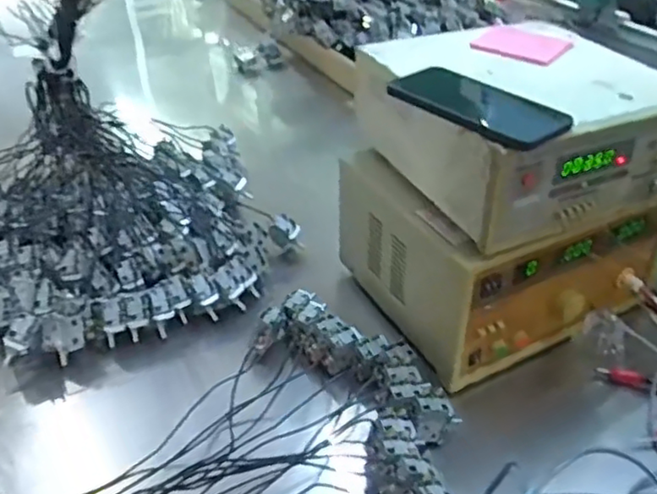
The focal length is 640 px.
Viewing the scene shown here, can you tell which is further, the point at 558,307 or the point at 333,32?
the point at 333,32

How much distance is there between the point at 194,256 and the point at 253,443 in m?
0.26

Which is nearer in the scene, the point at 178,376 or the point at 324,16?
the point at 178,376

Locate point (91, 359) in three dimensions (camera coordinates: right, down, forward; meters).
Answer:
(-0.267, 0.128, 0.743)

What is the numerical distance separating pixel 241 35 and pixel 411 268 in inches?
57.73

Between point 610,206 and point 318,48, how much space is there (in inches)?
35.81

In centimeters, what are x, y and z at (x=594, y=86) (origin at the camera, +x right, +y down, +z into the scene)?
(27.2, -16.4, 63.5)

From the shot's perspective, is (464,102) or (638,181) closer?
(464,102)

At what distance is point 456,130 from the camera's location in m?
0.56

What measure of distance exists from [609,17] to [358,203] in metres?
1.28

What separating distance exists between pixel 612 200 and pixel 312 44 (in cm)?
92.7

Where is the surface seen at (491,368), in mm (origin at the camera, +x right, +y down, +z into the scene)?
(178, 132, 691)

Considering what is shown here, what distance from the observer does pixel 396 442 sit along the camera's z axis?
1.900 feet

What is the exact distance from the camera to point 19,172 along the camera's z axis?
92.3cm

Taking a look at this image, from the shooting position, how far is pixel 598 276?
29.87 inches

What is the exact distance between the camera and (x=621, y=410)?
682 mm

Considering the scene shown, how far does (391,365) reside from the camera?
66.0 cm

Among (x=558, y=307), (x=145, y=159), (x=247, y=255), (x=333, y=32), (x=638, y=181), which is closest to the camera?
(x=638, y=181)

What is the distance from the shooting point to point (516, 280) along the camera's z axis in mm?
648

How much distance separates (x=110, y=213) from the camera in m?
0.88

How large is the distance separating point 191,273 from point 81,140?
0.30 m

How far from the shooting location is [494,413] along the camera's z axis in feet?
2.45

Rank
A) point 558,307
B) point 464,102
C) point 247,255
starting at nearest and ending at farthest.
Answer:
1. point 464,102
2. point 558,307
3. point 247,255
